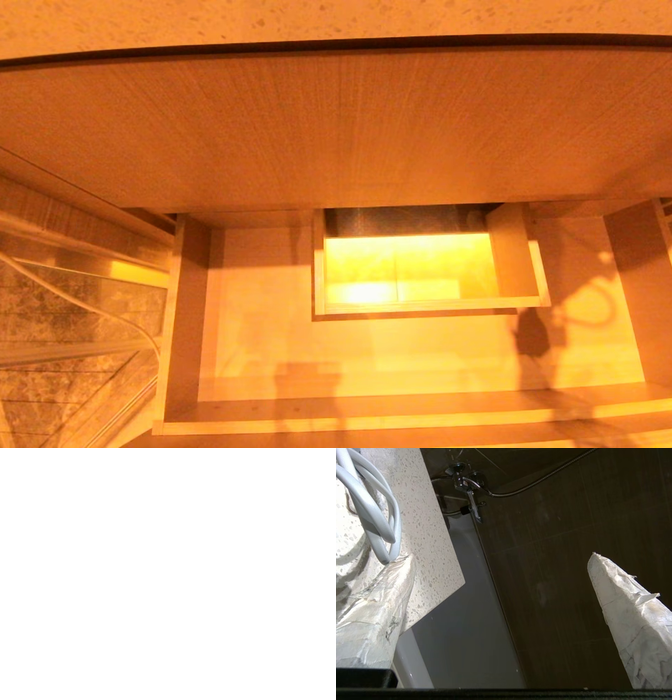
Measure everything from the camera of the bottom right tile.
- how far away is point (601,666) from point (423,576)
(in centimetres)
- 127.2 cm.
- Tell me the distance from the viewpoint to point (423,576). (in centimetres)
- 23.5 cm.
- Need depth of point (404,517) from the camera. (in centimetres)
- 22.7 cm.
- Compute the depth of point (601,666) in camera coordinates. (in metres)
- 1.243 m.
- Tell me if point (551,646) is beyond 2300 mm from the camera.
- No.
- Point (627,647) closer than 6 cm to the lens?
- No.
